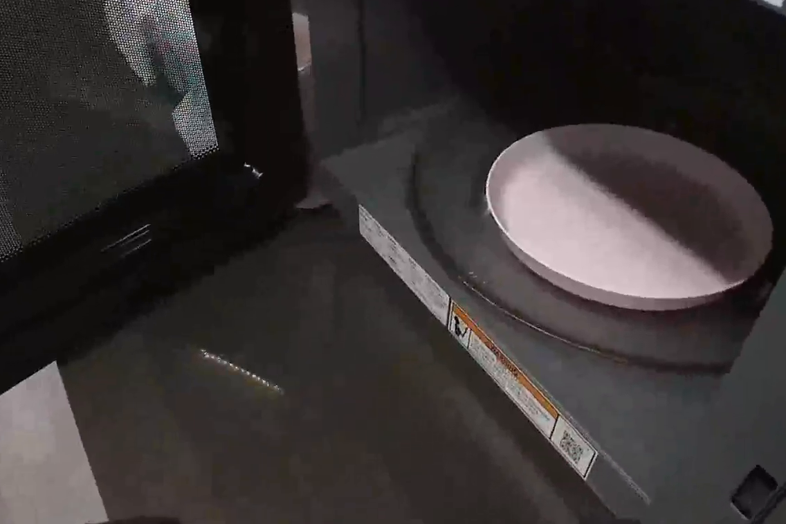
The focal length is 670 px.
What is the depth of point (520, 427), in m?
0.406
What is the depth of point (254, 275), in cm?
50.3
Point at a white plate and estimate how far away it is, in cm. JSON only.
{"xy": [632, 218], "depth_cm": 42.8}
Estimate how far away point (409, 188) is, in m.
0.478
